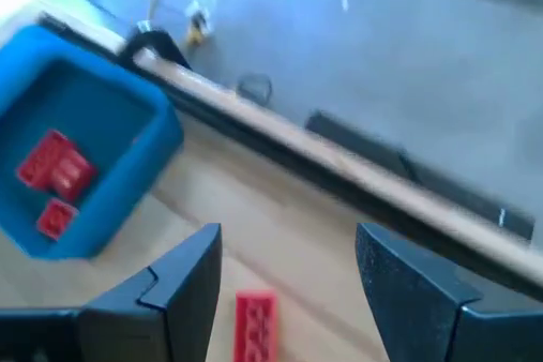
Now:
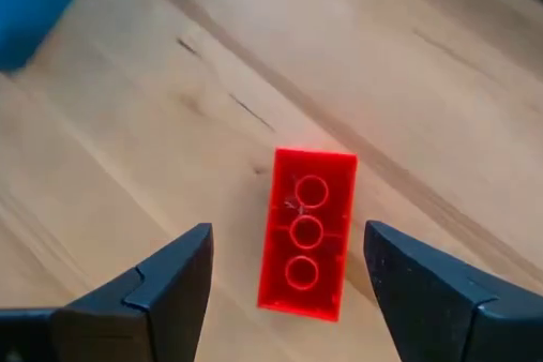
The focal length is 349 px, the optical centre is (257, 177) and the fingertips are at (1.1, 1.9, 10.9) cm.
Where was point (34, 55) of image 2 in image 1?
[104, 248]
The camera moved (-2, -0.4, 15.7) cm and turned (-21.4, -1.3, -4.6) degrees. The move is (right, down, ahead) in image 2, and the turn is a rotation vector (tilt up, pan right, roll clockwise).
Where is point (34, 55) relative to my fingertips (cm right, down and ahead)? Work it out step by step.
Match in image 1: (104, 248)
Lens distortion: small
With the camera's turn undone = (104, 248) rotated by (21.4, 1.3, 4.6) degrees = (113, 104)
Shift in x = 113 - 34 = 79 px
Pixels from centre = 113 - 257 = -144 px
Depth = (focal length * move right - pixels from centre * move ahead) / shift = (349 * (-2) - (-144) * 15.7) / 79 = (-698 - (-2260.8)) / 79 = 1562.8 / 79 = 19.8 cm
Right of the camera ≈ -12.8 cm
Down from the camera ≈ -7.0 cm
Offset = (right, down, depth) - fingertips = (-12.8, -7.0, 19.8) - (1.1, 1.9, 10.9) = (-13.9, -8.9, 8.9) cm
Would closing now pinch that exact spot? no
